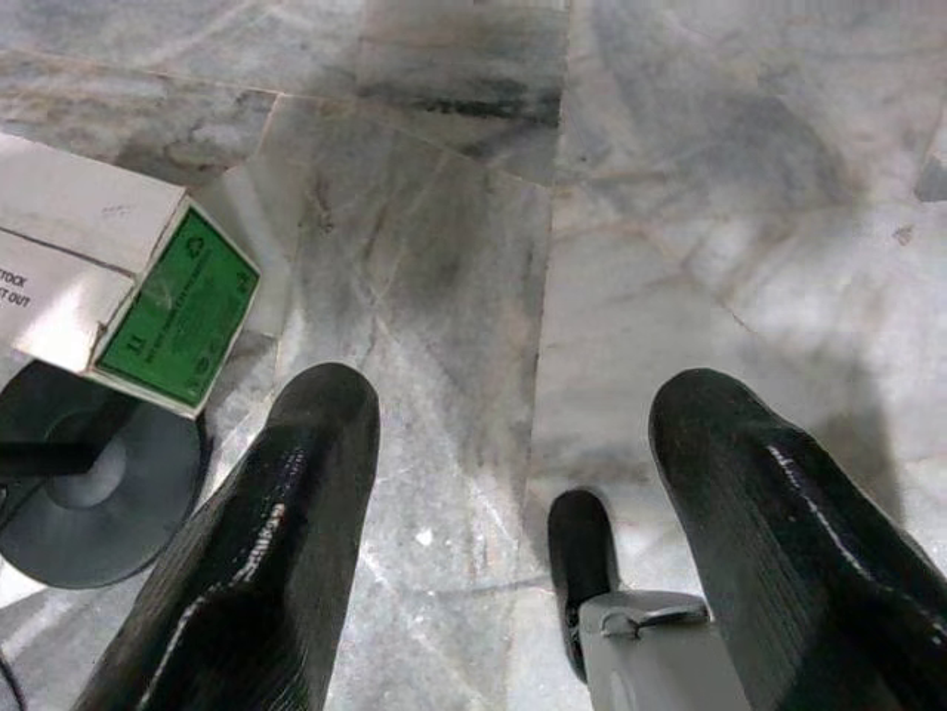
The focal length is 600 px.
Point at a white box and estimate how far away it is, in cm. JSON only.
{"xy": [126, 289], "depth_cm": 57.8}
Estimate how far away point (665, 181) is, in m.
0.721
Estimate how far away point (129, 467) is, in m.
0.718
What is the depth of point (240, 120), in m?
0.816
